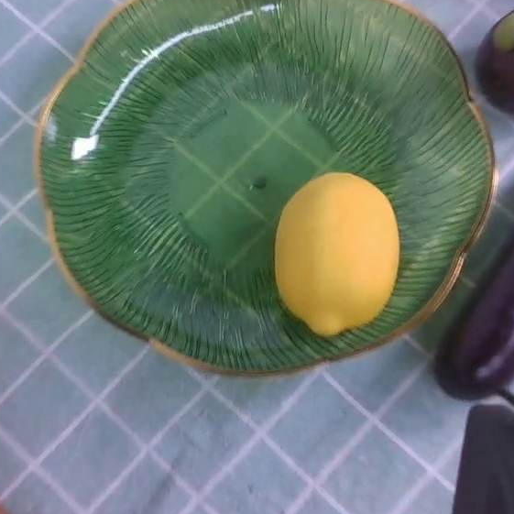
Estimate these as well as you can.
- What's the grasp width for the yellow lemon near 336,242? Use inches.
= 2.4
